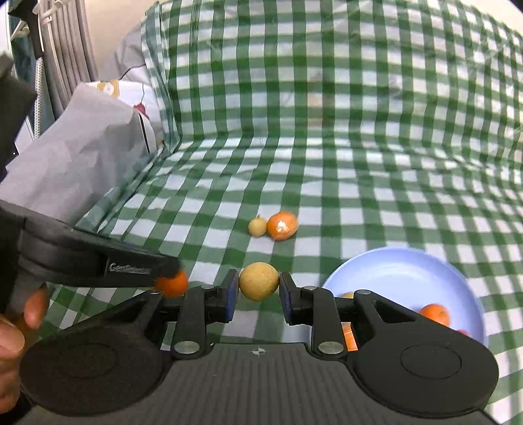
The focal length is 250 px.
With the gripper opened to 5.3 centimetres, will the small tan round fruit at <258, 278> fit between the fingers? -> yes
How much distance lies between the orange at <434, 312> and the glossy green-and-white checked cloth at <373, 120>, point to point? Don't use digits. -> forty-four centimetres
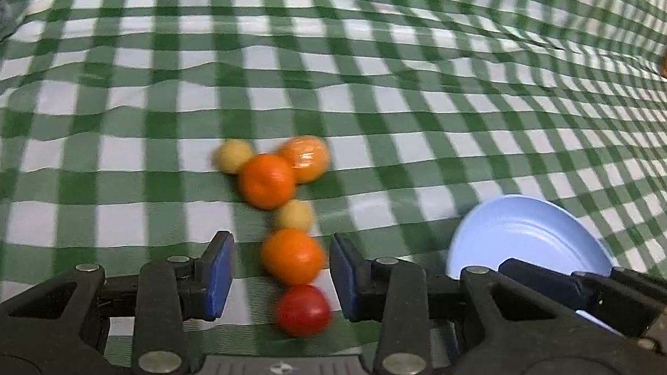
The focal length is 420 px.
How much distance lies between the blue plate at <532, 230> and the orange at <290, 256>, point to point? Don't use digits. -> twenty-three centimetres
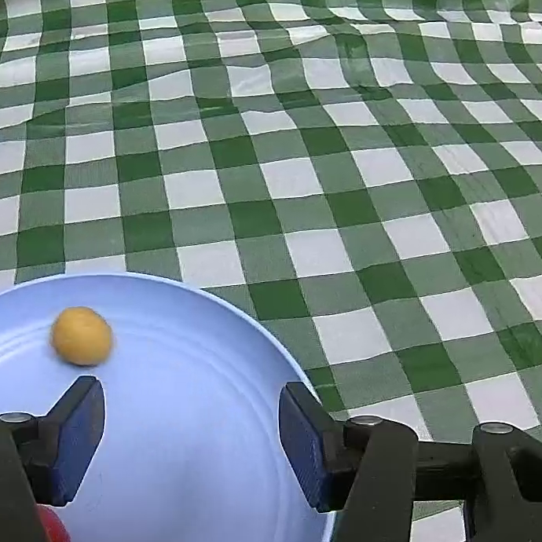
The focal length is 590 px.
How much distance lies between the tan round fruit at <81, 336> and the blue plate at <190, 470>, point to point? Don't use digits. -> eight centimetres
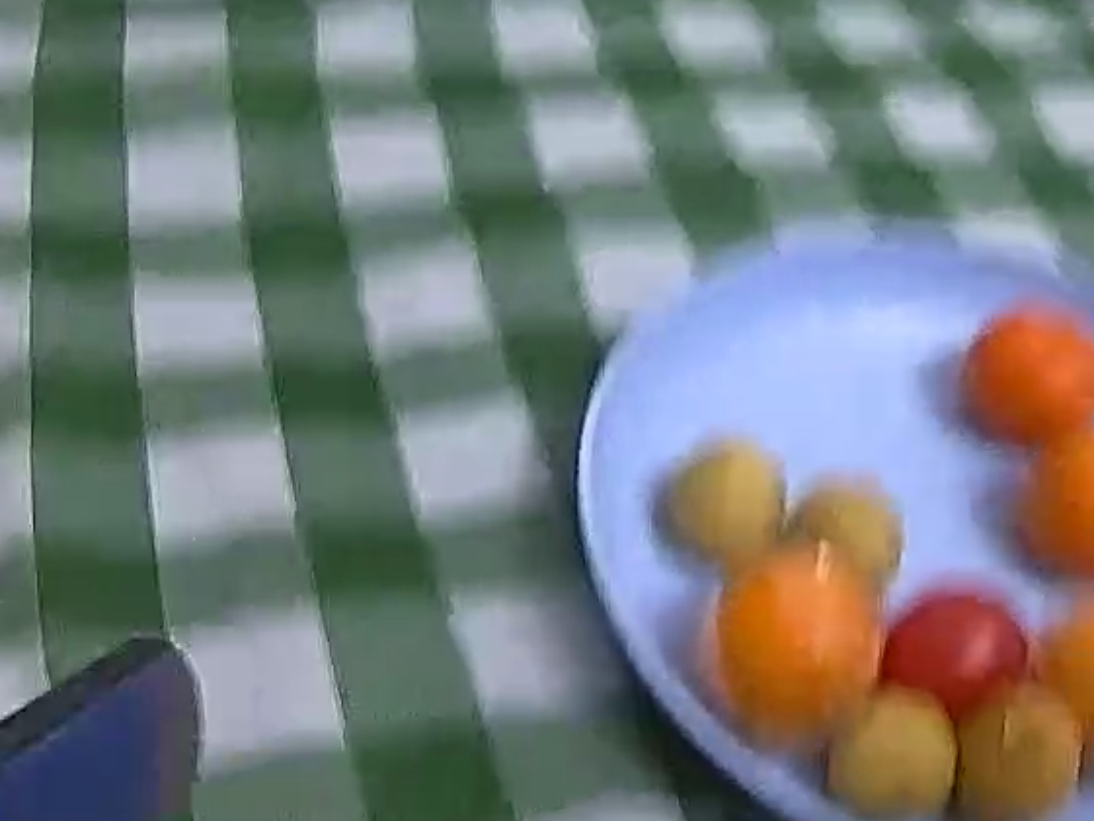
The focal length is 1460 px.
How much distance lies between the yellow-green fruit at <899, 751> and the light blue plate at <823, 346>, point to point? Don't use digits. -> thirteen centimetres
